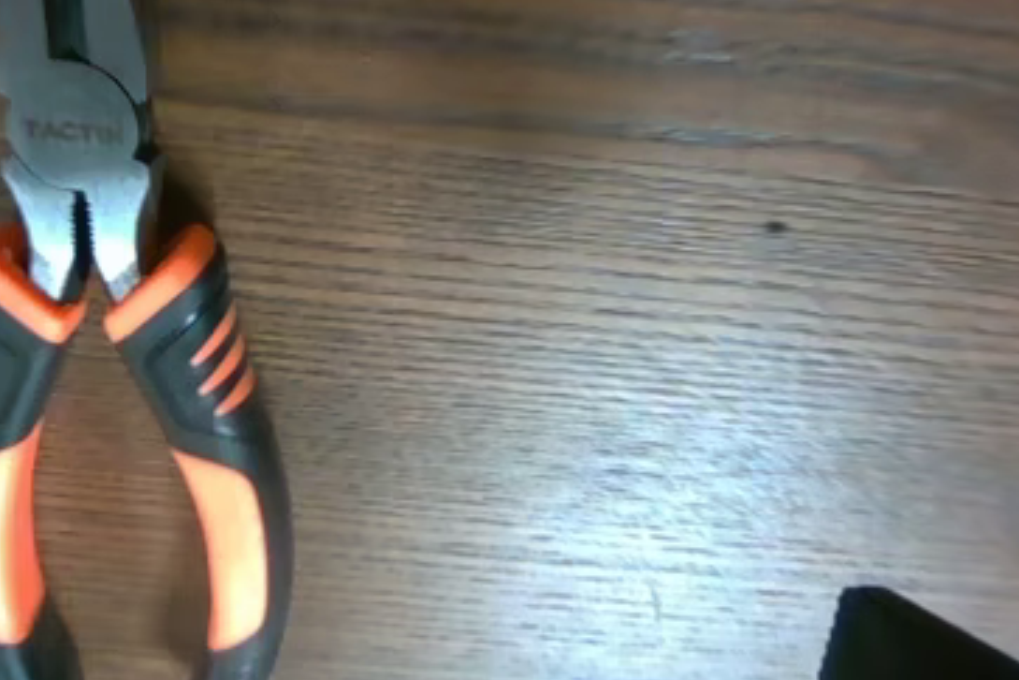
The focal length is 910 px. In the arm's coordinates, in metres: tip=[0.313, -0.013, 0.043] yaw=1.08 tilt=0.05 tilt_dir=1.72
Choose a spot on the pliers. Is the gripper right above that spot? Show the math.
Pliers: pixel (71, 51)
Where the gripper would land: (371, 390)
Error right in the picture ~ -0.036 m
Error up in the picture ~ 0.053 m
Picture right, in the arm's axes = (cos(yaw), sin(yaw)) = (cos(1.08), sin(1.08)) = (0.471, 0.882)
Picture up, in the arm's axes = (-sin(yaw), cos(yaw)) = (-0.882, 0.471)
Move = error right * picture right + error up * picture up = -0.036 * (0.471, 0.882) + 0.053 * (-0.882, 0.471) = (-0.064, -0.007) m
Target = tip + move = (0.313, -0.013) + (-0.064, -0.007) = (0.249, -0.020) m
Distance to move = sqrt((-0.064)**2 + (-0.007)**2) = 0.064 m
Lined up (within 0.02 m)? 0.064 >= 0.02, so no
